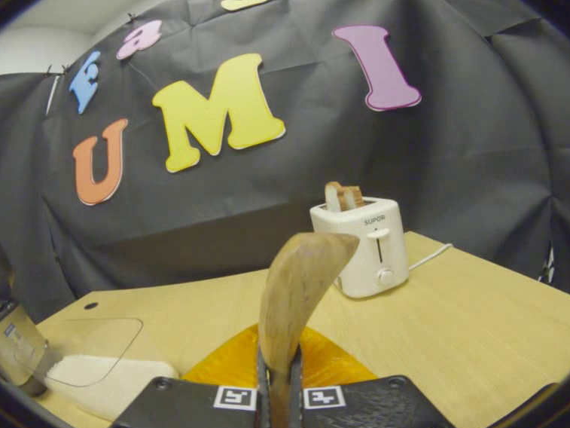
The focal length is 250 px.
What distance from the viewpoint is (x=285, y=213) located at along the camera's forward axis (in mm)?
622

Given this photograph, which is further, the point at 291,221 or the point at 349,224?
the point at 291,221

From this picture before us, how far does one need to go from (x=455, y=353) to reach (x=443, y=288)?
0.553 ft

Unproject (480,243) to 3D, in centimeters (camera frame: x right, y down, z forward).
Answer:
(56.8, 8.2, 55.0)

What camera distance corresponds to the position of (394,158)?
1.854 feet

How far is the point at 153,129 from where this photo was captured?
644 millimetres

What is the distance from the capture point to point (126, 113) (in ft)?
2.17

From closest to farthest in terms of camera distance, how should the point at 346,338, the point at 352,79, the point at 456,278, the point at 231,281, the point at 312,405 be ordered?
the point at 312,405
the point at 346,338
the point at 456,278
the point at 352,79
the point at 231,281

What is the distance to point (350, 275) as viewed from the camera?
384 millimetres

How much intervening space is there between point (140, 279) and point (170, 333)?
43.8 centimetres

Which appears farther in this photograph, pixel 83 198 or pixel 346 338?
pixel 83 198

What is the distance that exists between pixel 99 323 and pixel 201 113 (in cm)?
68.9

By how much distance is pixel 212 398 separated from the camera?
0.194ft

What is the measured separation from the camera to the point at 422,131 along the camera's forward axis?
536 mm

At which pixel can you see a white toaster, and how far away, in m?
(369, 245), 0.371 m

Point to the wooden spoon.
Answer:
(296, 286)

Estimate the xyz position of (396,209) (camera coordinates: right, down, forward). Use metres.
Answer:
(0.182, -0.012, 0.378)

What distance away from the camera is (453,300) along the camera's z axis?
29.5 cm

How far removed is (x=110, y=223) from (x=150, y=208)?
199 millimetres
